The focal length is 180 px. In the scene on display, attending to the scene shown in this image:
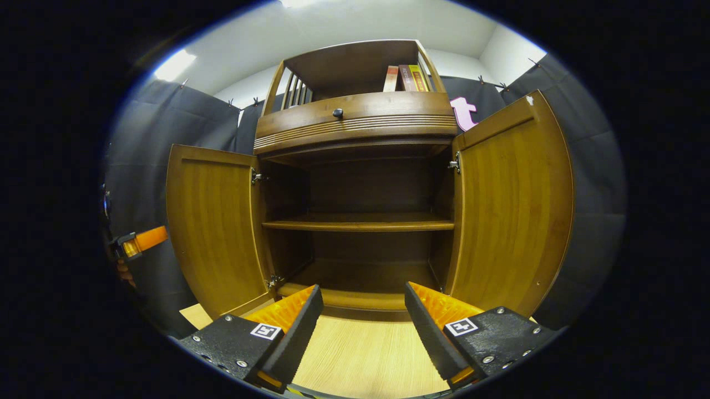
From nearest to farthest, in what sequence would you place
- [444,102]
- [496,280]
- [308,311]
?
1. [308,311]
2. [496,280]
3. [444,102]

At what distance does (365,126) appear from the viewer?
0.389 m

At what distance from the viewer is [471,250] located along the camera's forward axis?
0.291 metres

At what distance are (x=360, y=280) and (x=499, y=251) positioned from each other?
1.806 ft

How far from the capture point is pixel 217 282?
0.289 metres

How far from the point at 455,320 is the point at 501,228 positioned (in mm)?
206

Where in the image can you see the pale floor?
(361, 354)

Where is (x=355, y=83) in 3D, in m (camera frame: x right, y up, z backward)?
(-0.006, 0.741, -0.749)

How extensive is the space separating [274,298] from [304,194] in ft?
1.694

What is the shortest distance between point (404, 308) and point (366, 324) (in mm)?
145

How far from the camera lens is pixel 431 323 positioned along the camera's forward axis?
75 millimetres

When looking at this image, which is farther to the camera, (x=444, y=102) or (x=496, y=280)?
(x=444, y=102)

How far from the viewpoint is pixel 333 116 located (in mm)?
405

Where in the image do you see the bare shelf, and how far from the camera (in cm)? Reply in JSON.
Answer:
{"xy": [358, 224], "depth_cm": 45.4}

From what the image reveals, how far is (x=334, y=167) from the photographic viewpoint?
791mm

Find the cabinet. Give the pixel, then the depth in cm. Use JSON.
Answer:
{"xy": [361, 182], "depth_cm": 77.4}

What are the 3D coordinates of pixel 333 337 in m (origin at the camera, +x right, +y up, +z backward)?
(-0.071, -0.459, -0.387)

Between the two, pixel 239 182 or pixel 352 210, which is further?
pixel 352 210

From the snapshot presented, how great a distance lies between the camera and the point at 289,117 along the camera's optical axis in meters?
0.430

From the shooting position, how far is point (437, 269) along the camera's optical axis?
541mm
